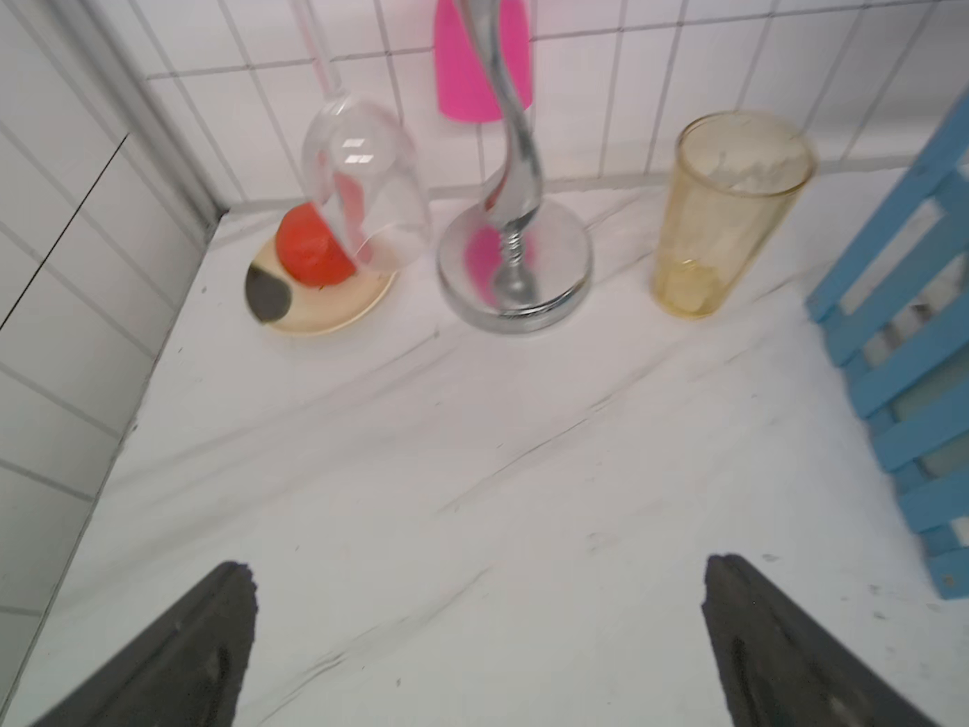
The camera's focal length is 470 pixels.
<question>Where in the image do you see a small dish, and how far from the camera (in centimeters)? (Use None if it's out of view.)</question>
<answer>(322,315), 42.3 cm</answer>
